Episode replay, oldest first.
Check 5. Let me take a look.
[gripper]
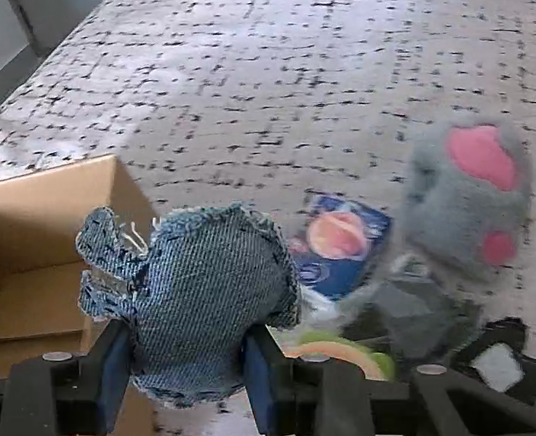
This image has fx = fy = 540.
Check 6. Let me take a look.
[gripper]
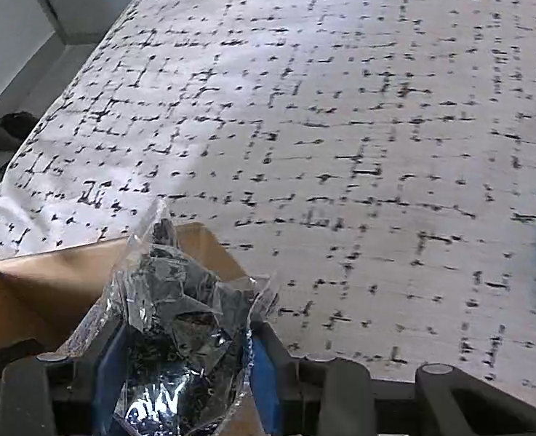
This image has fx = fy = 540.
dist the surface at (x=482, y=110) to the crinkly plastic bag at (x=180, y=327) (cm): 33.3
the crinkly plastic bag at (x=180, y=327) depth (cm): 13.5
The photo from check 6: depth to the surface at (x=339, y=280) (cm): 34.0
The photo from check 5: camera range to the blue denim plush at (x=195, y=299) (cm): 12.7
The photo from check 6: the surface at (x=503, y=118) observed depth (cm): 37.2
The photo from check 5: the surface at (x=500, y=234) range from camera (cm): 29.5
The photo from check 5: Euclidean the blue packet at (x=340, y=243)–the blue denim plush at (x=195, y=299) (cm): 21.8
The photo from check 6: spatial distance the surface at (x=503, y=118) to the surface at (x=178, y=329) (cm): 32.5
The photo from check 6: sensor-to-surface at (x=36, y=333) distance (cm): 34.2
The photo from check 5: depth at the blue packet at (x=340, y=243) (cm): 33.7
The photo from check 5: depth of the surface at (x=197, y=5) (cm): 65.8
